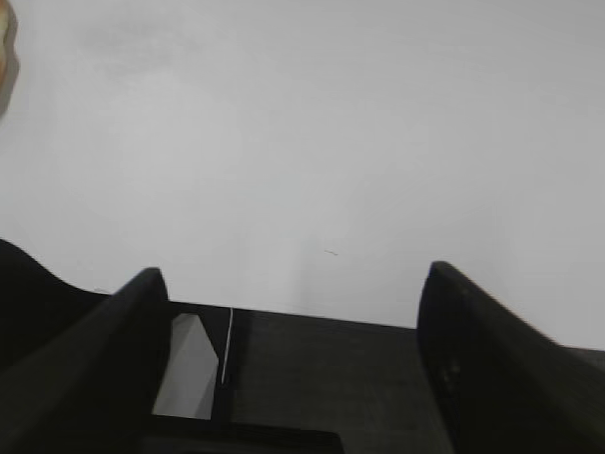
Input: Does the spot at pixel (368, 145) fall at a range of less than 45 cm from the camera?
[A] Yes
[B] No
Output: A
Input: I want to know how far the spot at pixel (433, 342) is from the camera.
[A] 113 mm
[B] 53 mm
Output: A
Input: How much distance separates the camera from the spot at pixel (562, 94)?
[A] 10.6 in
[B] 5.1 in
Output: A
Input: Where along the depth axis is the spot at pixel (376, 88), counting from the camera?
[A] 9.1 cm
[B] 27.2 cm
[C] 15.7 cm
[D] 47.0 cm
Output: B
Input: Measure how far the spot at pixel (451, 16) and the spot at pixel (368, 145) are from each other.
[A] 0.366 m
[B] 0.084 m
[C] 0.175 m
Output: B
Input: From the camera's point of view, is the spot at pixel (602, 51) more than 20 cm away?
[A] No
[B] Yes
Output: B
